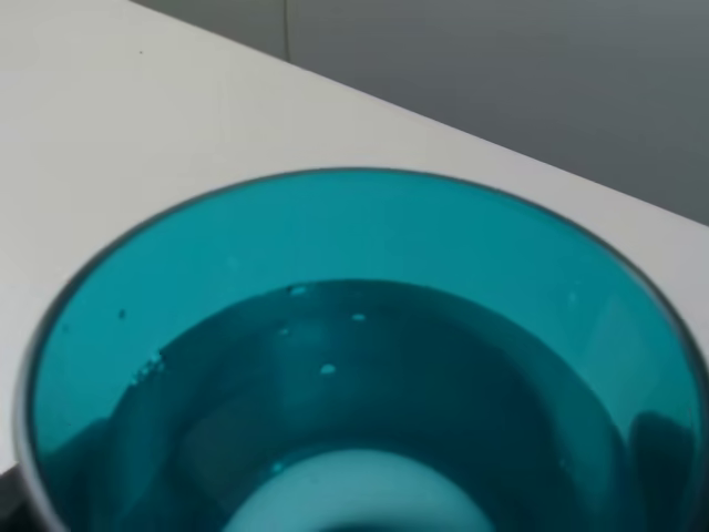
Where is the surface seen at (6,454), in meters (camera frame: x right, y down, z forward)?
(-0.094, 0.050, 0.182)

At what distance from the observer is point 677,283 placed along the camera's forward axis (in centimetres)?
24.9

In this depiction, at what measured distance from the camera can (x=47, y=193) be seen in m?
0.28

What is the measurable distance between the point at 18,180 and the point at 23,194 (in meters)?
0.01

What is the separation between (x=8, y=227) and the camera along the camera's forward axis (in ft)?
0.85

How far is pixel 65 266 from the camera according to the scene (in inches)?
9.53

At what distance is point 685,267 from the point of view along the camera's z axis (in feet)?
0.84

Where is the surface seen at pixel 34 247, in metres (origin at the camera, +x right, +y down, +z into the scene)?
(-0.118, -0.007, 0.249)

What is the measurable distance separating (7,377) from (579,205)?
0.22m

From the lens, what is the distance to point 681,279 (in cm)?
25.0

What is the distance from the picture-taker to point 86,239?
254 mm

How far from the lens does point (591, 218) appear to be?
10.93 inches

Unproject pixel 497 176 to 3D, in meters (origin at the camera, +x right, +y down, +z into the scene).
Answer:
(0.063, -0.041, 0.301)

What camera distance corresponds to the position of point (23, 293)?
23.1 cm
